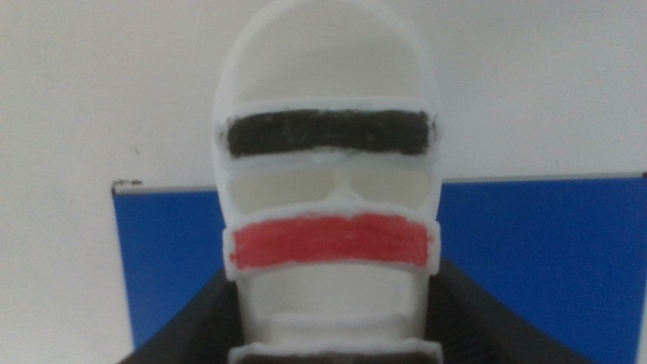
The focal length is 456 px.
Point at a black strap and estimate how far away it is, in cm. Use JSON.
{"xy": [329, 132], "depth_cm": 8.3}
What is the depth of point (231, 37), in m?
0.154
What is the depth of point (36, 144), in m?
0.166
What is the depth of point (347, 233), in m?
0.081
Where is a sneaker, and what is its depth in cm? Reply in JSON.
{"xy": [326, 192], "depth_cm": 8.5}
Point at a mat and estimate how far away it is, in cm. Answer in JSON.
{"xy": [534, 251], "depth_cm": 16.2}
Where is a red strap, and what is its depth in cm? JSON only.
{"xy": [332, 243], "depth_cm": 8.1}
